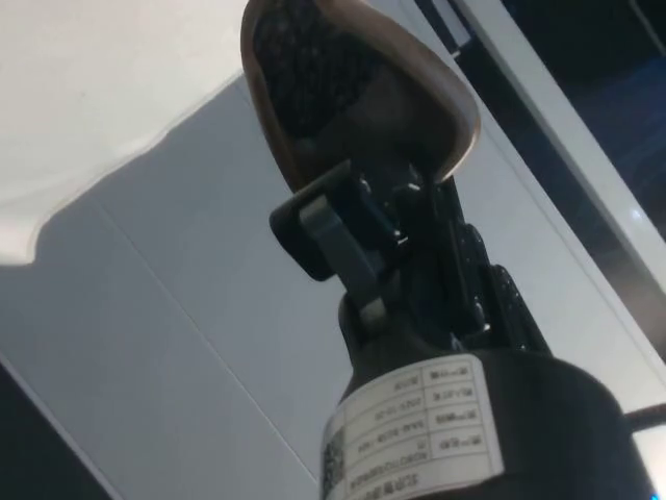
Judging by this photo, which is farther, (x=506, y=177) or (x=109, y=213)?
(x=506, y=177)

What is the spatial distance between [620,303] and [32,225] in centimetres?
117.1

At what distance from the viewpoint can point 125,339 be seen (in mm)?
1140

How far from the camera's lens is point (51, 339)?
111.2 centimetres

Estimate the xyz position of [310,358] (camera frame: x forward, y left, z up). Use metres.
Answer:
(1.220, 0.047, -0.188)

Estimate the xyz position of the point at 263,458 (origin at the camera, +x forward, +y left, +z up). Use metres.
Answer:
(1.231, 0.138, -0.382)

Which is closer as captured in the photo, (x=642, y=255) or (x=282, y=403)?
(x=282, y=403)

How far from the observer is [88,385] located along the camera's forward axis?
1140mm

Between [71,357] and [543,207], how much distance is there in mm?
951

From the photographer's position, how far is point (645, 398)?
142.9 centimetres

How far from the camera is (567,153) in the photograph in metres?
1.639

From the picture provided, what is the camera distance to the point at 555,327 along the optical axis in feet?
4.438

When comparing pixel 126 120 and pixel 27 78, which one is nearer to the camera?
pixel 27 78

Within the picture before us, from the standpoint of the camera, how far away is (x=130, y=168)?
1096 millimetres

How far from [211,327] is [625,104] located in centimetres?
129.0

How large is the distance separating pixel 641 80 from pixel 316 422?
1.286 meters

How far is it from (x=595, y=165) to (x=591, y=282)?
0.441 meters

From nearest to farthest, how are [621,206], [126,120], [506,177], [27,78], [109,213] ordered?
[27,78] → [126,120] → [109,213] → [506,177] → [621,206]

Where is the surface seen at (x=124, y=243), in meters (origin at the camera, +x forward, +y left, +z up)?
(1.112, 0.368, 0.032)

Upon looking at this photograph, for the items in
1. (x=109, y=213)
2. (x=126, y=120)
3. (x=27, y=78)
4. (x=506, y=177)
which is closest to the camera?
(x=27, y=78)

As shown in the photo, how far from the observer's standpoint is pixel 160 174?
110.8 cm

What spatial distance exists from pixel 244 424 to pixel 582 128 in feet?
3.670

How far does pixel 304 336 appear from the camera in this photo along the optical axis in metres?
1.210
